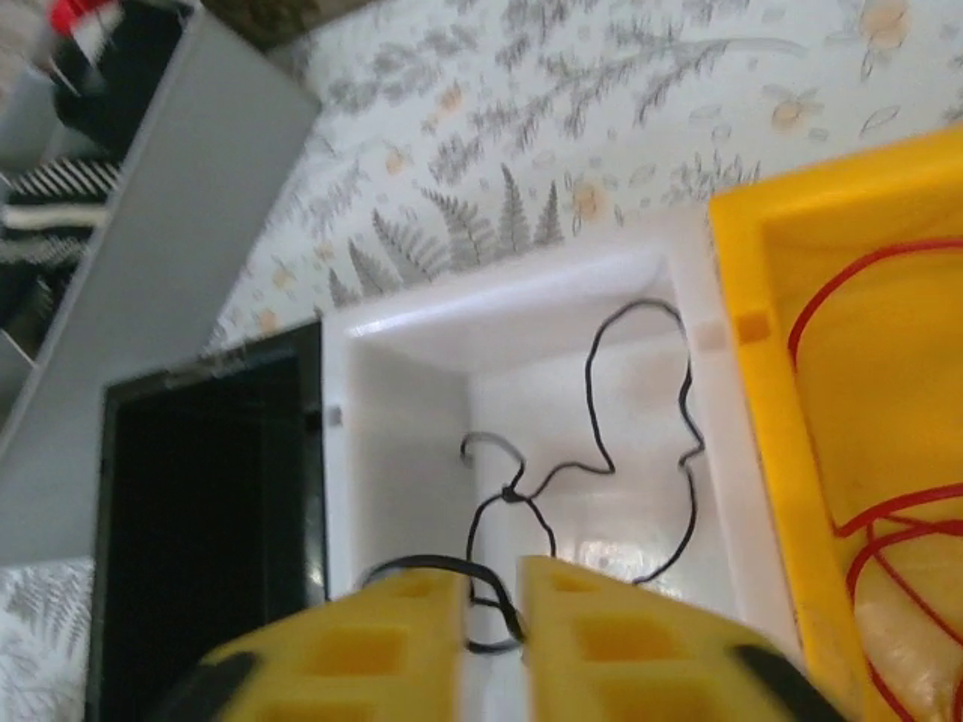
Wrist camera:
Question: Approach-axis distance from fingertips to the white bin at column 404, row 322, please. Round it. Write numbers in words.
Answer: four inches

Question: lateral/vertical alignment correction for the white bin at column 404, row 322
Round it. Write numbers in words.
Answer: left: one inch; up: zero inches

